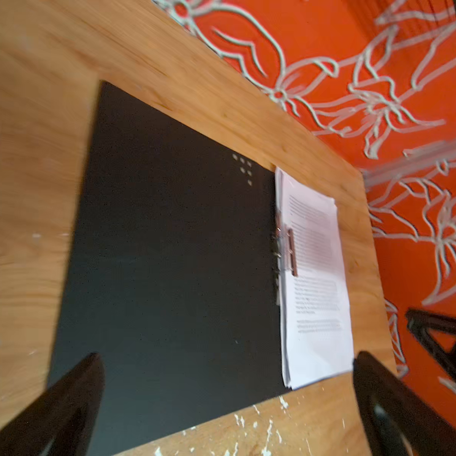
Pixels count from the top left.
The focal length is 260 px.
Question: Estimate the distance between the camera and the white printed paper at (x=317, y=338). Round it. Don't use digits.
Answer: Forty-one centimetres.

